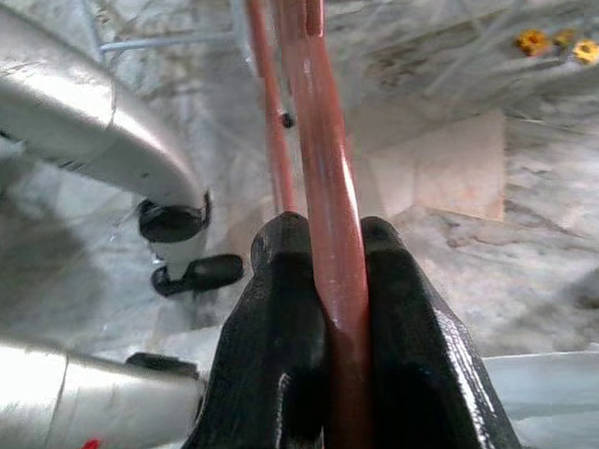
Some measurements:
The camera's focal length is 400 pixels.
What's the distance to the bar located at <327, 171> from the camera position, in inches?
2.8 inches
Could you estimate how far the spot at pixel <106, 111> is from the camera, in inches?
15.1 inches
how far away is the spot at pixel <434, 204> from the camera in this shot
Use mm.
907 millimetres
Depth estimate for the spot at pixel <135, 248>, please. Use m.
0.847 metres
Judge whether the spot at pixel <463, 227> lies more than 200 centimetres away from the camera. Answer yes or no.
No
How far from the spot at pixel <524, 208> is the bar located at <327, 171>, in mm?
972 millimetres
